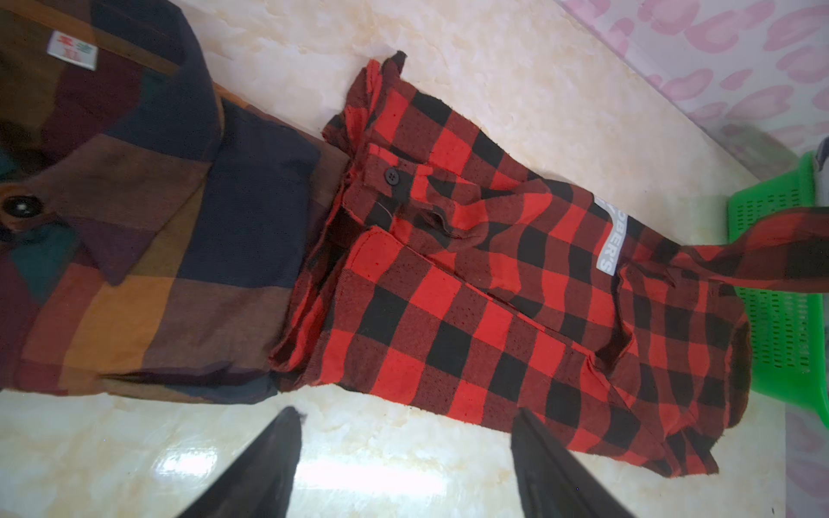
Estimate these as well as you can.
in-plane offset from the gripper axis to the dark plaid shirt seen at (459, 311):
5.4 cm right, 7.4 cm down
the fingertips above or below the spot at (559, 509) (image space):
above
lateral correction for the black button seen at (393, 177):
0.5 cm left
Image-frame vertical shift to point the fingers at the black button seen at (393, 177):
up
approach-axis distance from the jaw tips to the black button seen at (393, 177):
16.7 cm
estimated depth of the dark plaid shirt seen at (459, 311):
26.9 cm
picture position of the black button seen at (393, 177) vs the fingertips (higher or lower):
higher
